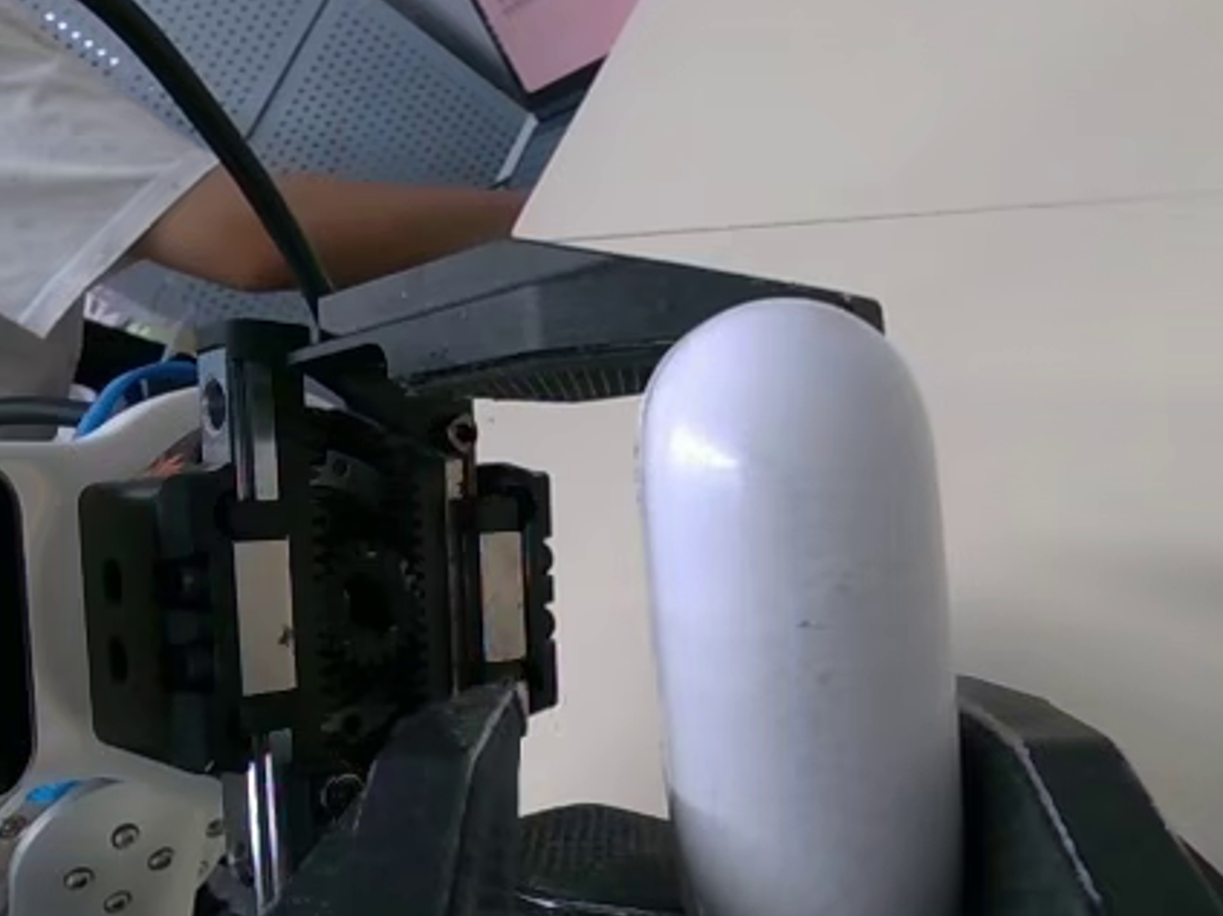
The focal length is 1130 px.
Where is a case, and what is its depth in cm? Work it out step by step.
Position in the image: (802, 660)
Opposite edges: (658, 669), (949, 642)
Span in the image = sqrt((949 - 658)^2 + (669 - 642)^2) = 292 px
True span ≈ 2.1 cm
Distance = focal length * true span / span in the image = 1130 * 2.1 / 292 = 8.1 cm
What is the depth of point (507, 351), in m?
0.114
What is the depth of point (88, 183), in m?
0.742
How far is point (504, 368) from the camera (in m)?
0.117
